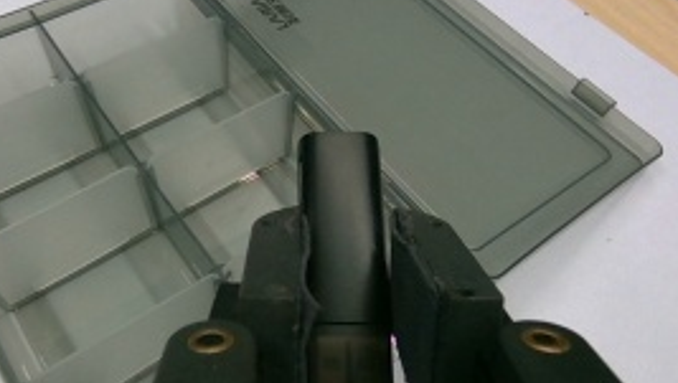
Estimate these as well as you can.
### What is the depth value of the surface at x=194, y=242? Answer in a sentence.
The photo places the surface at x=194, y=242 at a depth of 17.6 cm.

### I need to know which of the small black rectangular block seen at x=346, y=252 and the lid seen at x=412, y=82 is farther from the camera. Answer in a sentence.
Out of the small black rectangular block seen at x=346, y=252 and the lid seen at x=412, y=82, the one further from the camera is the lid.

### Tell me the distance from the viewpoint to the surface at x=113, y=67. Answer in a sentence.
In this image, the depth of the surface at x=113, y=67 is roughly 20.8 cm.

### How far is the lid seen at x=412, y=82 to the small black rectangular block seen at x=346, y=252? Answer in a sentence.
A straight line from the lid seen at x=412, y=82 to the small black rectangular block seen at x=346, y=252 would be 19.5 cm long.

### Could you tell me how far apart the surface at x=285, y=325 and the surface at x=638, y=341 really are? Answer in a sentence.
The surface at x=285, y=325 and the surface at x=638, y=341 are 19.5 cm apart.

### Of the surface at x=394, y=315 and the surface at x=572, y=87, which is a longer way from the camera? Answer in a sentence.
When the surface at x=394, y=315 and the surface at x=572, y=87 are compared by camera distance, the farther is the surface at x=572, y=87.

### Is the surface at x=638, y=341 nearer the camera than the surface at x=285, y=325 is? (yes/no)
No.

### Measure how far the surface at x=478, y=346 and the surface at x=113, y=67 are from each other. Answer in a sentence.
The vector from the surface at x=478, y=346 to the surface at x=113, y=67 has a length of 18.4 cm.

